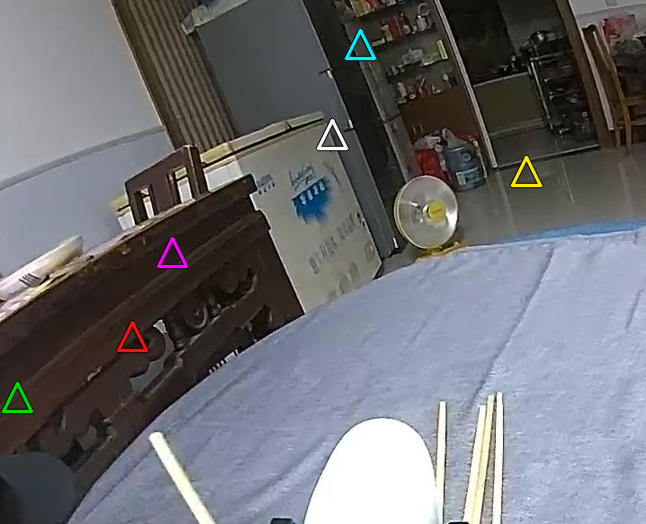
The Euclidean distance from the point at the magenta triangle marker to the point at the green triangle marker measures 0.33 m.
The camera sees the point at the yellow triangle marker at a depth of 4.04 m.
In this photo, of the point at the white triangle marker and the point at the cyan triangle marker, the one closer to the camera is the point at the white triangle marker.
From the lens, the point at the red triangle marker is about 0.66 m away.
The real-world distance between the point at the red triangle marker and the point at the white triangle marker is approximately 2.36 m.
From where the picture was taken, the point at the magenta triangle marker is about 0.77 m away.
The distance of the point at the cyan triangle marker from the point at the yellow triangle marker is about 1.57 m.
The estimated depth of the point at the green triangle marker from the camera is 0.49 m.
